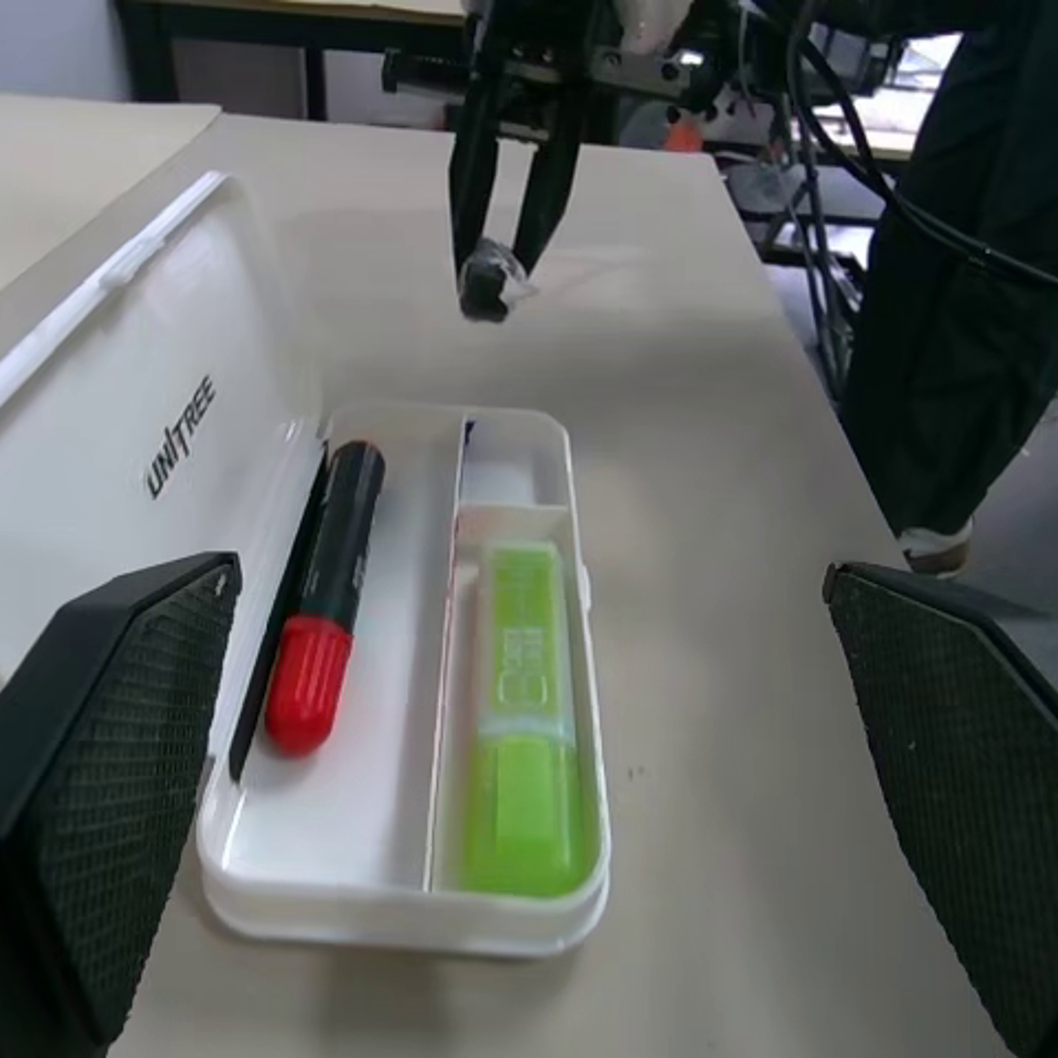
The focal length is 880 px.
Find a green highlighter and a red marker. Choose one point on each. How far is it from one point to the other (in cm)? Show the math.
Green highlighter: pixel (525, 821), depth ≈ 17.1 cm
Red marker: pixel (314, 651), depth ≈ 20.6 cm
Gap across the image ≈ 5.6 cm
Depth gap = 20.6 - 17.1 = 3.5 cm
Total distance = sqrt(gap across the image^2 + depth gap^2) = sqrt(5.6^2 + 3.5^2) = 6.6 cm
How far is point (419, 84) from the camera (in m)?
0.298
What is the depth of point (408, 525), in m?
0.259
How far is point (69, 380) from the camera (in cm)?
15.9
